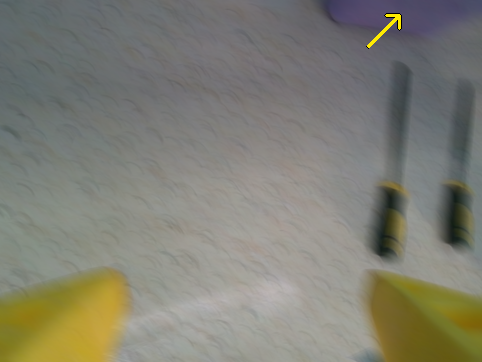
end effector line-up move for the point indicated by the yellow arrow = Right 12 centimetres; up 8 centimetres
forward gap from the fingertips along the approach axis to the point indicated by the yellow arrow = 20 centimetres
